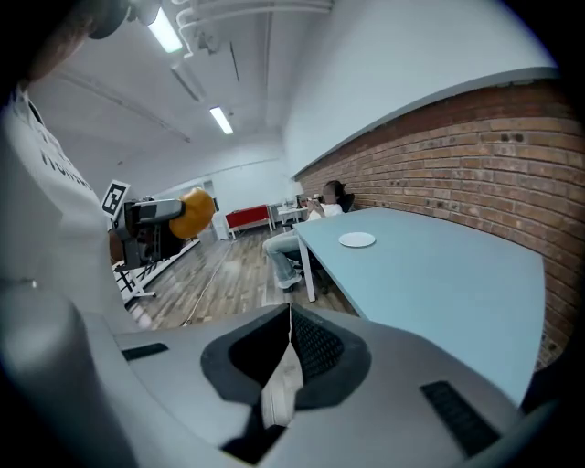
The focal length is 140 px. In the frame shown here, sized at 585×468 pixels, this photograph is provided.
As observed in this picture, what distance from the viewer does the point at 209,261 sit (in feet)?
8.38

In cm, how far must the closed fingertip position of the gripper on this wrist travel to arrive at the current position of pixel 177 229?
21.6

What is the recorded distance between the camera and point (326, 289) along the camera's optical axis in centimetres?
132.7

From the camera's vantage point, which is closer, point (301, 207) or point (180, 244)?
point (180, 244)

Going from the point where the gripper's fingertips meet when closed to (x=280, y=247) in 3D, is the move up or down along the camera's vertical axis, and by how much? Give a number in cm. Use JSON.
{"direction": "down", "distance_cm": 6.1}

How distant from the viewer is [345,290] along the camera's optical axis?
1.106 ft

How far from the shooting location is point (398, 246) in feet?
1.52

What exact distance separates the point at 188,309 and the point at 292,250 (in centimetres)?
144.8

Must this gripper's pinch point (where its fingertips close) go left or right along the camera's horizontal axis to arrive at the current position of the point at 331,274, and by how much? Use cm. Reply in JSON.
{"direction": "right", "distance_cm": 13.8}

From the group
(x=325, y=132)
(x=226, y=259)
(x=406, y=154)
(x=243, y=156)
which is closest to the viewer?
(x=406, y=154)

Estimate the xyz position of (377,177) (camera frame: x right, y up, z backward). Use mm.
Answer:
(759, 503, -1048)

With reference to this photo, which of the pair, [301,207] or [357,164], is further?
[301,207]

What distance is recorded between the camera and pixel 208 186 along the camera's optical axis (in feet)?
15.22

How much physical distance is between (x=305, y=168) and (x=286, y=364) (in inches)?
120.25

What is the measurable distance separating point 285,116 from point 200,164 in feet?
9.62

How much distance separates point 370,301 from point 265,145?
4.67 m

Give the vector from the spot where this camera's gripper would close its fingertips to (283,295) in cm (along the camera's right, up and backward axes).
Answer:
(-7.2, -58.7, -128.3)

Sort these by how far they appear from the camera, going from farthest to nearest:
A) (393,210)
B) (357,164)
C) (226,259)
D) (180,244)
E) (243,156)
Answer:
(243,156) > (226,259) > (357,164) > (393,210) > (180,244)

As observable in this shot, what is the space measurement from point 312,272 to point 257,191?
3.38m

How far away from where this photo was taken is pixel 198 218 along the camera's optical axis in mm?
207

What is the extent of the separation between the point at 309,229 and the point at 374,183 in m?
0.82

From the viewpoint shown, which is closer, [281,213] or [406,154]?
[406,154]

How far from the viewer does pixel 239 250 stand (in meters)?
2.87

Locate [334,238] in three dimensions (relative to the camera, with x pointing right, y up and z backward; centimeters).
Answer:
(21.2, -1.5, -66.9)

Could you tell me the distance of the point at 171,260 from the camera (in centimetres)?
282.3

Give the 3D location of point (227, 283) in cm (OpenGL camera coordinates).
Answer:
(-88.5, -67.2, -175.4)

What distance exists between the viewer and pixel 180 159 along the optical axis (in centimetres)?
346.8
